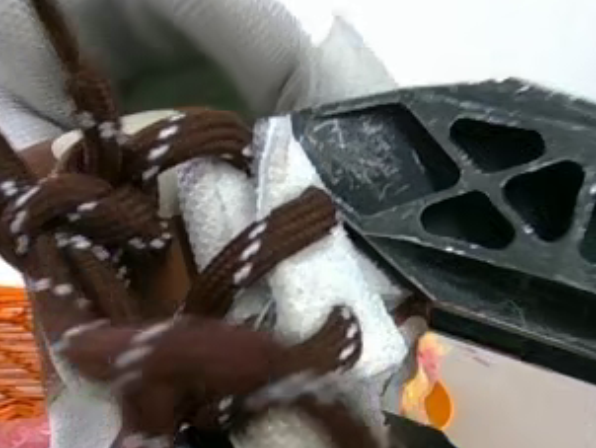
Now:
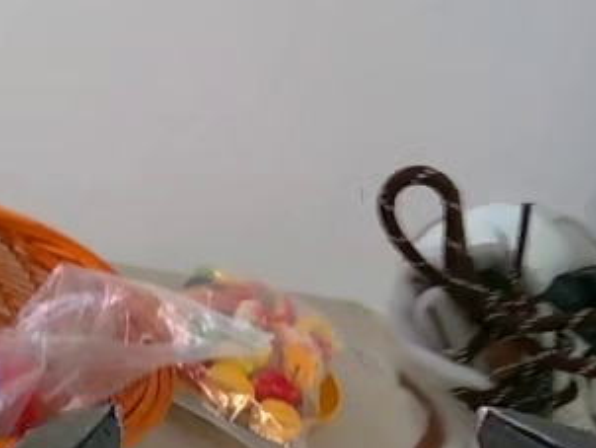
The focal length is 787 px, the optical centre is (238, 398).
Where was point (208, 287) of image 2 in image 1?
hidden
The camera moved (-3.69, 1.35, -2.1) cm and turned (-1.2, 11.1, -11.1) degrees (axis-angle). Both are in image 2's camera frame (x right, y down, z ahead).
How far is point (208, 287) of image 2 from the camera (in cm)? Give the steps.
Match in image 1: hidden, so can't triangulate
Depth by eye ≈ 60.3 cm
